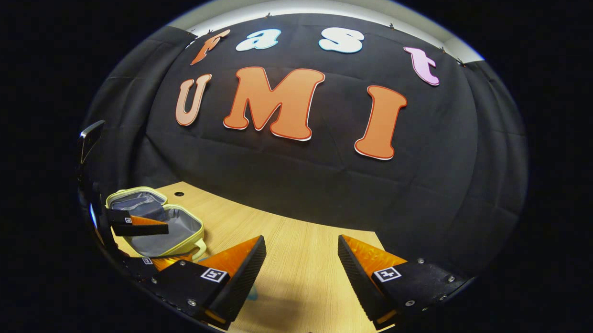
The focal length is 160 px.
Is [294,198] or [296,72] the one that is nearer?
[296,72]

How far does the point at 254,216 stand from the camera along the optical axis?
597 millimetres

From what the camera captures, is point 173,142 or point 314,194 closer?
point 314,194

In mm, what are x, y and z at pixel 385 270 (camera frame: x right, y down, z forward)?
(54, 73, 61)

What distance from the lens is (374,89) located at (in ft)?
1.42

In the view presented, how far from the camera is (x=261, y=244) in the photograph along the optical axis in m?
0.13

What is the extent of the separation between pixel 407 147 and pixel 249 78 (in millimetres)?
674

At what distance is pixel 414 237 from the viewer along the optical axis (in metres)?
0.51

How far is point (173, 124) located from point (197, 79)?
0.30 meters

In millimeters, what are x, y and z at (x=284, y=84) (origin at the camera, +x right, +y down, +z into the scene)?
(-47, -335, 483)

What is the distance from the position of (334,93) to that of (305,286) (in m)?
0.67

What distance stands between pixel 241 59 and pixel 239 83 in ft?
0.56

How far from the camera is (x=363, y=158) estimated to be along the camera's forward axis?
49.1cm

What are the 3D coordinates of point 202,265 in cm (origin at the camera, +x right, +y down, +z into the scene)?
(-7.0, 8.0, 7.3)

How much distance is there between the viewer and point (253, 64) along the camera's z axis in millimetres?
497

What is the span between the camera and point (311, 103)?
1.575 ft

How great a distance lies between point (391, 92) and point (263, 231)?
74.6 centimetres

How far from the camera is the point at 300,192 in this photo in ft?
1.91

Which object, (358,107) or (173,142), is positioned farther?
(173,142)

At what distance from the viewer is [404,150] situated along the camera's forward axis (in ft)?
1.49

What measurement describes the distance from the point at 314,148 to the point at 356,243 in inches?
16.74
